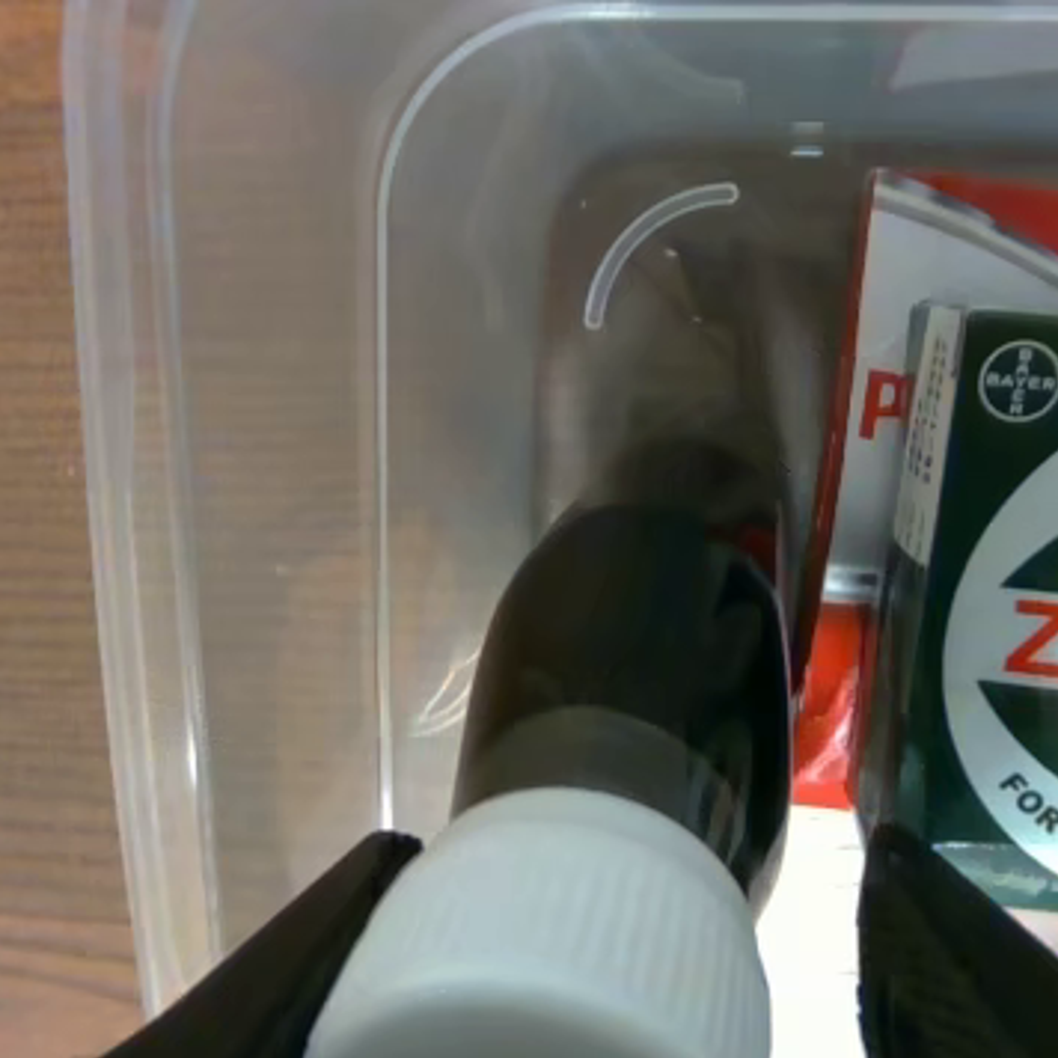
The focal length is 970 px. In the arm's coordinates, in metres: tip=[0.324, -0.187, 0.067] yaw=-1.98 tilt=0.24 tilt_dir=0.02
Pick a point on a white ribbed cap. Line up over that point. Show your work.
White ribbed cap: pixel (554, 952)
Going straight down, the gripper lands at: (656, 628)
Offset right in the image ≈ 0.000 m
Offset up in the image ≈ 0.017 m (measured parallel to the ground, though from here the point appears below the landing spot)
Image right, in the arm's axes = (cos(yaw), sin(yaw)) = (cos(-1.98), sin(-1.98)) = (-0.398, -0.917)
Image up, in the arm's axes = (-sin(yaw), cos(yaw)) = (0.917, -0.398)
Move = offset right × image right + offset up × image up = 0.000 × (-0.398, -0.917) + 0.017 × (0.917, -0.398) = (0.016, -0.007) m
Target = tip + move = (0.324, -0.187) + (0.016, -0.007) = (0.340, -0.194) m
Length of the move = √(0.016² + (-0.007)²) = 0.017 m
Lined up already (within 0.02 m)? 0.017 < 0.02, so yes
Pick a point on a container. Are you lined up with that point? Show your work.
Container: pixel (408, 188)
Going straight down, the gripper lands at: (656, 628)
Offset right in the image ≈ -0.041 m
Offset up in the image ≈ 0.073 m
Image right, in the arm's axes = (cos(yaw), sin(yaw)) = (cos(-1.98), sin(-1.98)) = (-0.398, -0.917)
Image up, in the arm's axes = (-sin(yaw), cos(yaw)) = (0.917, -0.398)
Move = offset right × image right + offset up × image up = -0.041 × (-0.398, -0.917) + 0.073 × (0.917, -0.398) = (0.083, 0.009) m
Target = tip + move = (0.324, -0.187) + (0.083, 0.009) = (0.407, -0.178) m
Length of the move = √(0.083² + 0.009²) = 0.083 m
Lined up (within 0.02 m)? 0.083 ≥ 0.02, so no
